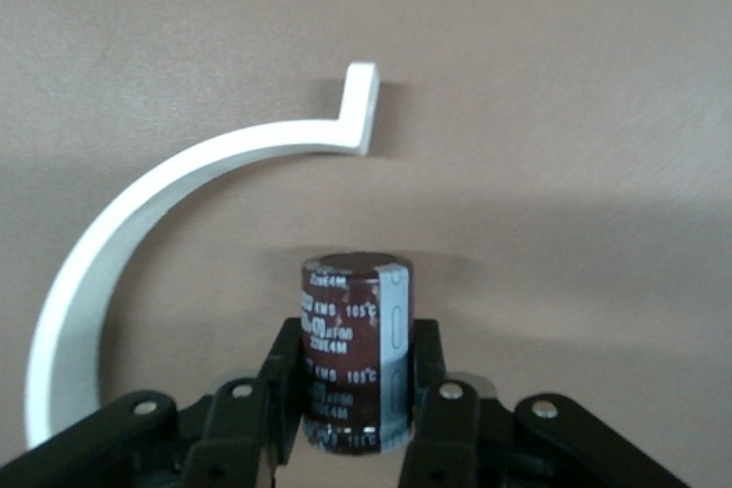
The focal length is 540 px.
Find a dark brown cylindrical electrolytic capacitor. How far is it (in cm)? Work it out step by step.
Position in the image: (356, 292)
Endpoints: (305, 353), (406, 353)
Size in pixels = 406 − 305 = 101 px
Physical size ≈ 2.6 cm
Depth = focal length × physical size / size in pixels = 540 × 2.6 / 101 = 13.9 cm
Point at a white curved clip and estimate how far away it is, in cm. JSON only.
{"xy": [64, 357], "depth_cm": 16.0}
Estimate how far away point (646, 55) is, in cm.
17.8
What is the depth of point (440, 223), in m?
0.178
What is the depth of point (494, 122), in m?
0.178
